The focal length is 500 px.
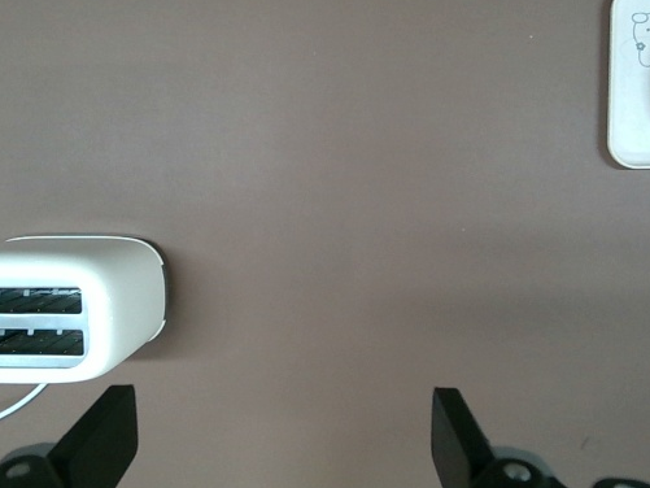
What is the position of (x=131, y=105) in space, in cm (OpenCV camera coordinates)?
(-24.0, -17.2, 61.2)

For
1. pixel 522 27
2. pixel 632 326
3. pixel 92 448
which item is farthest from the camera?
pixel 632 326

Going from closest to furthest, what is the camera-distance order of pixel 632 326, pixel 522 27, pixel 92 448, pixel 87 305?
pixel 92 448 → pixel 87 305 → pixel 522 27 → pixel 632 326

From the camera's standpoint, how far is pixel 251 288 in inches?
25.05

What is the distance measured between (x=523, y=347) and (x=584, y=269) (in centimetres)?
12.2

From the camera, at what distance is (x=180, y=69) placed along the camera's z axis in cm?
60.6

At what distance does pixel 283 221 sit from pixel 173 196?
0.14m

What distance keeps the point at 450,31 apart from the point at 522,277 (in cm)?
31.2

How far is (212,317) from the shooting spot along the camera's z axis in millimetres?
641

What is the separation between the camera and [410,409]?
651 mm

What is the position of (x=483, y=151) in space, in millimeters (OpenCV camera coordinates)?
(193, -114, 613)

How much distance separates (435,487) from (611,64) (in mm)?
571

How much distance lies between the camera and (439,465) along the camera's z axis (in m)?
0.14

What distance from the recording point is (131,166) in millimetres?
620

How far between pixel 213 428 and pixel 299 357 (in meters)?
0.15

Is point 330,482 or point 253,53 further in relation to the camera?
point 330,482

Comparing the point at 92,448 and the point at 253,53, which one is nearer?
the point at 92,448

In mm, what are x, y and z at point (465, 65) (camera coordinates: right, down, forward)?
(169, -216, 601)

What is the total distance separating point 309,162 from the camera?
61.7cm

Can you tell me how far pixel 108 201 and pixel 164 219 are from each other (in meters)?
0.07

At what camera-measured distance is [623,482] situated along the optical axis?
10.3 cm

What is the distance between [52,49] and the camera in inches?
23.82

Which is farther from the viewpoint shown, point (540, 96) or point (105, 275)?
point (540, 96)
